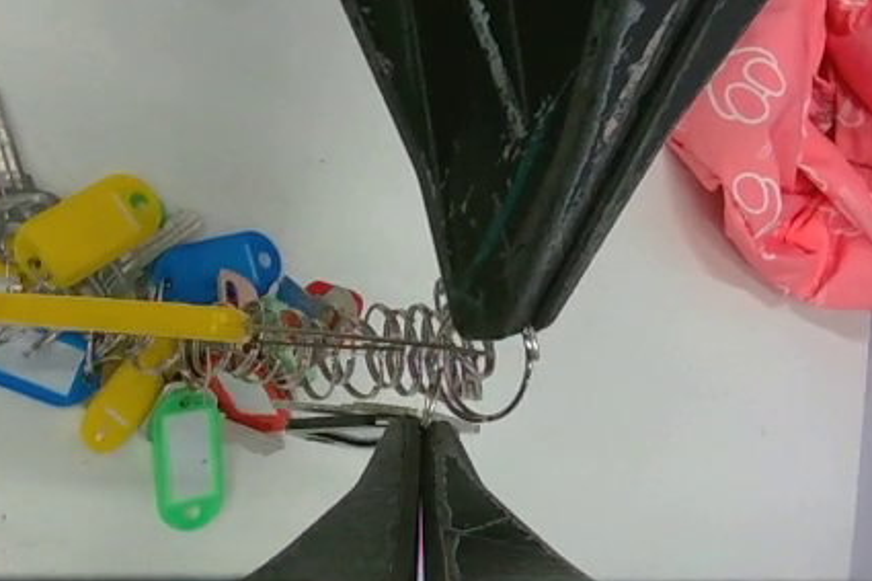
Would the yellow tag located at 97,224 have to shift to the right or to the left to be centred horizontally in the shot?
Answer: Right.
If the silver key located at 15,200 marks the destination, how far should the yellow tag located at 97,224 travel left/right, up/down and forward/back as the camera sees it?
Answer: 20 millimetres left / 6 millimetres up / 10 millimetres back.
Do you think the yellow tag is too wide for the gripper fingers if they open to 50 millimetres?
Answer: No.
